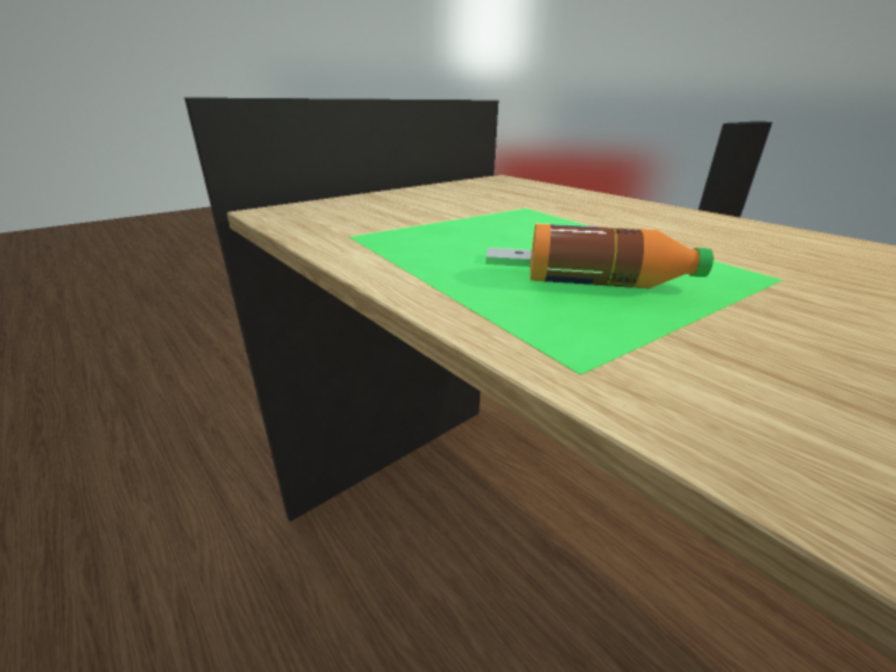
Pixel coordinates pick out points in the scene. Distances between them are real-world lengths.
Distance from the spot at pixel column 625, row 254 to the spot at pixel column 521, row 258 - 12.4 cm
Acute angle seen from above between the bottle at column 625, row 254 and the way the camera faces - 82 degrees
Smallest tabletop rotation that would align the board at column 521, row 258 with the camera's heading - 83 degrees
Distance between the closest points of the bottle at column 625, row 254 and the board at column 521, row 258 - 1.4 cm
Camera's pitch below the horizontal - 29 degrees
